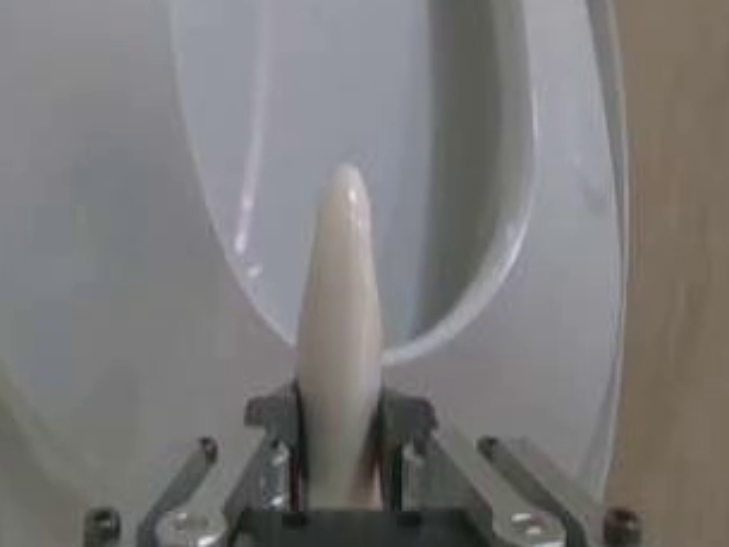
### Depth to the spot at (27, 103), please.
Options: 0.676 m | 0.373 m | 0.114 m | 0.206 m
0.206 m

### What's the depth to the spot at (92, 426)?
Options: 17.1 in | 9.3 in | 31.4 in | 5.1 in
9.3 in

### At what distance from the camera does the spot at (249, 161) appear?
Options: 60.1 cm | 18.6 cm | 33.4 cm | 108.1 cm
33.4 cm

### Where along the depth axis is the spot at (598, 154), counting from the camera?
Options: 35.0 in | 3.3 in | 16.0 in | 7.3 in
16.0 in

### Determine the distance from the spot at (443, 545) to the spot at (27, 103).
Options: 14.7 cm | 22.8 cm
14.7 cm

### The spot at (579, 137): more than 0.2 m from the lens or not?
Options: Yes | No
Yes

